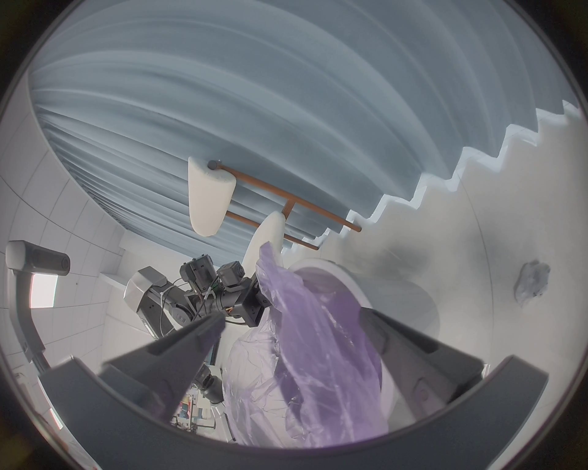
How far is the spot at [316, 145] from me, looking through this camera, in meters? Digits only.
0.50
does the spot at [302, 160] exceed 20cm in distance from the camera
yes
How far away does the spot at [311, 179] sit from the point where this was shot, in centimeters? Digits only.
57
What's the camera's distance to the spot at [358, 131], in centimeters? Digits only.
37
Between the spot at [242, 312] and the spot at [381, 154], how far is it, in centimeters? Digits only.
53
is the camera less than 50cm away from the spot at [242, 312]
yes
